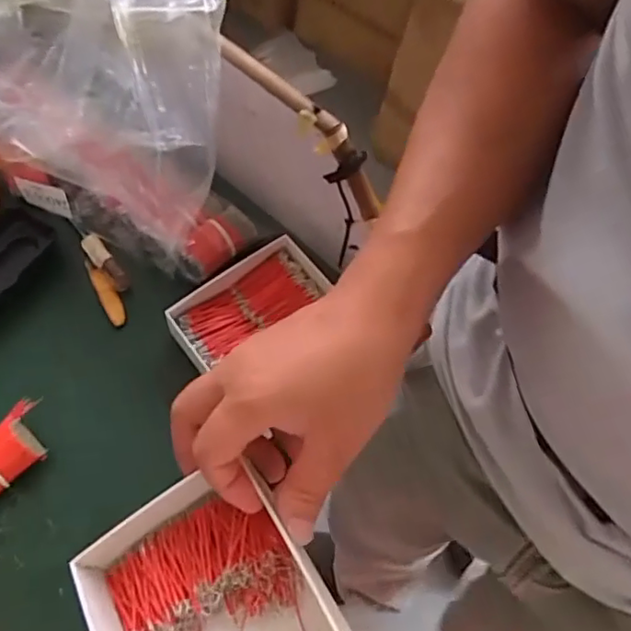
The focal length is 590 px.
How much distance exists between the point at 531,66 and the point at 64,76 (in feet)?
1.082

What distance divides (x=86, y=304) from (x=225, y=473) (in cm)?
21.8

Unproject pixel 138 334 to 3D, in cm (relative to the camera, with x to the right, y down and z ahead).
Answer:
(-13.8, 1.5, 44.4)

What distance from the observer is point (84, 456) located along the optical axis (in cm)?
40.4

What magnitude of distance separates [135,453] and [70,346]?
0.317 ft

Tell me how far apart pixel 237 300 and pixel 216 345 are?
0.139 ft

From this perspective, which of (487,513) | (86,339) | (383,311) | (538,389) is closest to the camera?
(383,311)

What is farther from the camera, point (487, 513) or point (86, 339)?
point (487, 513)

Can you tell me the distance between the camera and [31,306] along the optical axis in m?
0.433

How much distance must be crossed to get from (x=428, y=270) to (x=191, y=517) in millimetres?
190

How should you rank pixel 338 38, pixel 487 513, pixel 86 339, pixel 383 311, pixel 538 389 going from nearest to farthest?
pixel 383 311 < pixel 538 389 < pixel 86 339 < pixel 487 513 < pixel 338 38

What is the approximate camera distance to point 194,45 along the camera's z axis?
38.4 cm

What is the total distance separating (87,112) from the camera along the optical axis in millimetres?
401

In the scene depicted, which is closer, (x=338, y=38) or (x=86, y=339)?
(x=86, y=339)

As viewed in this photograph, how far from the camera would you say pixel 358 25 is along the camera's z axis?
4.830 ft

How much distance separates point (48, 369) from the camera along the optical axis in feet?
1.398

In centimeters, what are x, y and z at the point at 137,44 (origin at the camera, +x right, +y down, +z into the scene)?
(-11.6, -17.6, 36.6)

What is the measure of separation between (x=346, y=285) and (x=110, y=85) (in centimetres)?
25.5

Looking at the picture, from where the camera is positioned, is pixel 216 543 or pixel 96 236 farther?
pixel 96 236

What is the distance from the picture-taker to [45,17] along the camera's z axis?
0.424 metres

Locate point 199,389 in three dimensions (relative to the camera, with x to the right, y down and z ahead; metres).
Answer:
(-0.064, 0.040, 0.314)

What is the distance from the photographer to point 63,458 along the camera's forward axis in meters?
0.398

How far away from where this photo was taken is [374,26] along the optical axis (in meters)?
1.487
